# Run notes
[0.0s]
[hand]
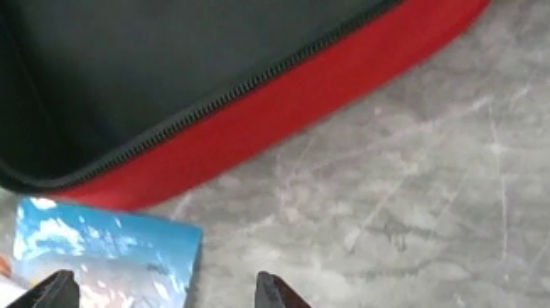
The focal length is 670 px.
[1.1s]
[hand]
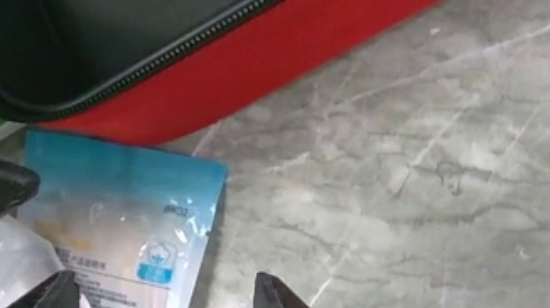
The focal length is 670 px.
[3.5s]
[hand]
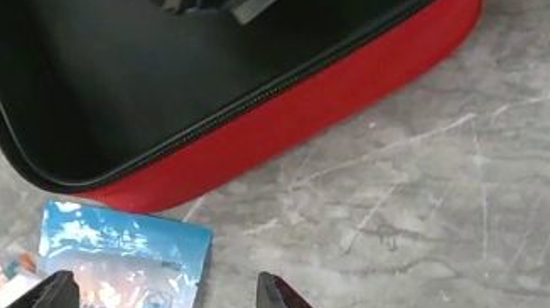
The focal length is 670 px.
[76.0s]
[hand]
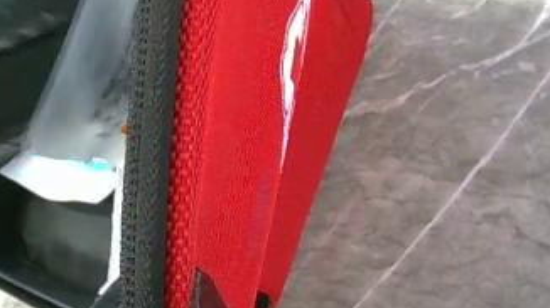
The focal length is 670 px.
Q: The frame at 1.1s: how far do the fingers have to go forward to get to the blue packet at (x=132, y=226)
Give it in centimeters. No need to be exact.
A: approx. 9 cm
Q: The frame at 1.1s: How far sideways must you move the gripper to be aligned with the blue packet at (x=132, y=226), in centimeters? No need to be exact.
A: left: 2 cm
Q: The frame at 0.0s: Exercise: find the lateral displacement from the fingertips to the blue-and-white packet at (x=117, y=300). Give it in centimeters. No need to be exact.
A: left: 3 cm
